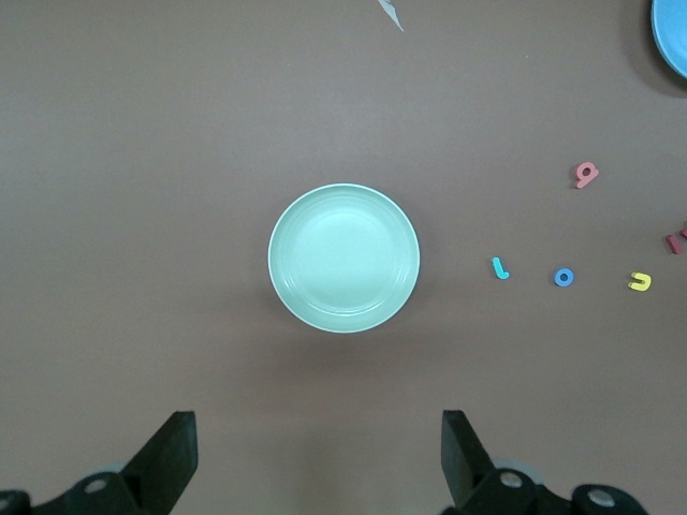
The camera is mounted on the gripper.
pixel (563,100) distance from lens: 0.53 m
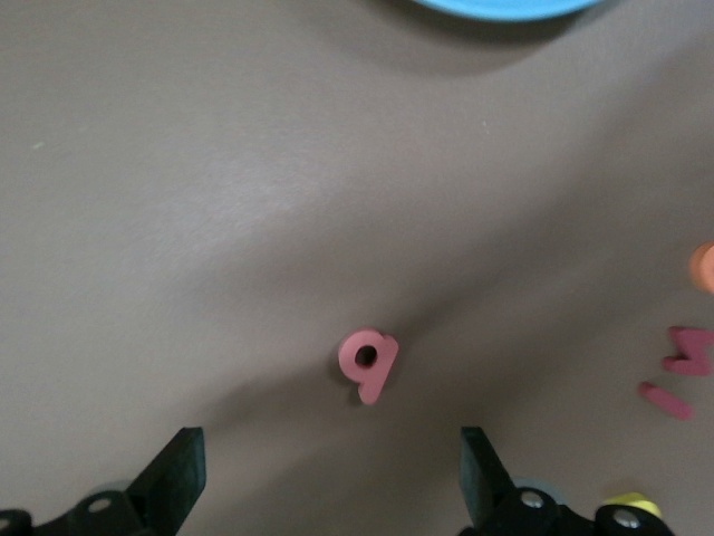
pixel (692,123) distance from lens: 0.22 m
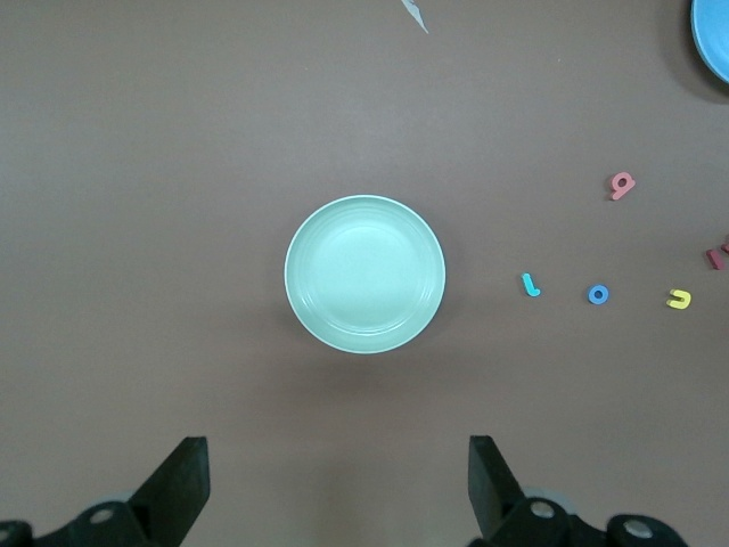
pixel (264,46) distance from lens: 0.52 m
